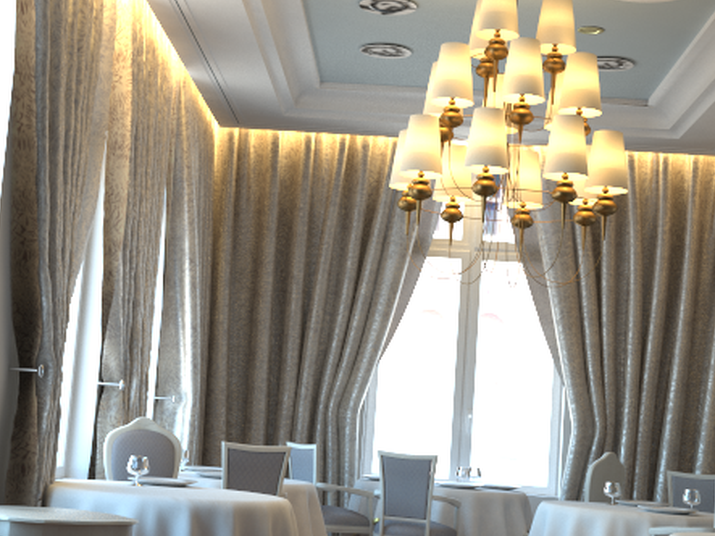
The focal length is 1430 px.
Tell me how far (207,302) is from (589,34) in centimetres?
457

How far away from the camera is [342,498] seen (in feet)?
43.5

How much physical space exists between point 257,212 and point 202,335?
150 cm

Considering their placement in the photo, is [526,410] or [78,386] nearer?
[78,386]

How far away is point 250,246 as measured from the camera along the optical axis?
45.6 ft

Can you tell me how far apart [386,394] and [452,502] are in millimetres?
9117

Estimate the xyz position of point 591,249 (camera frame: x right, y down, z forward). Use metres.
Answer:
(2.20, -0.18, 13.60)

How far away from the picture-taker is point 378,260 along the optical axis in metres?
13.6

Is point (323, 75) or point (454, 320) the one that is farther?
point (454, 320)

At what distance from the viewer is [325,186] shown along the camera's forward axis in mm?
13966

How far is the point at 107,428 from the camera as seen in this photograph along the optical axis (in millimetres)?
9996

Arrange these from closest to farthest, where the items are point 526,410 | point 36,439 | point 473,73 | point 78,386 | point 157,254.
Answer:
point 36,439, point 78,386, point 157,254, point 473,73, point 526,410

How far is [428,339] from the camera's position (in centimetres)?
2043

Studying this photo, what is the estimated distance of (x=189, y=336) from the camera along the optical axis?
12222 millimetres

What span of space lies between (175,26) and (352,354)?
13.9ft

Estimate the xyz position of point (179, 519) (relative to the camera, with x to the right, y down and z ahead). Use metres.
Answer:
(-0.92, 1.30, 7.44)

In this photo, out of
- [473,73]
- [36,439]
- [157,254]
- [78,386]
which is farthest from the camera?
[473,73]

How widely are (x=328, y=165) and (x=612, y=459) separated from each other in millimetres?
4079

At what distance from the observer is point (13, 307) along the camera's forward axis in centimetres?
767

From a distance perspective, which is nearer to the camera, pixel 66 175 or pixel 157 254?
pixel 66 175

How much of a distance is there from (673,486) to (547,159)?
487 cm

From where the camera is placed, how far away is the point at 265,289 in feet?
44.6

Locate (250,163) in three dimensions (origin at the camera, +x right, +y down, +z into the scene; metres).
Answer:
(-1.05, -1.02, 14.01)
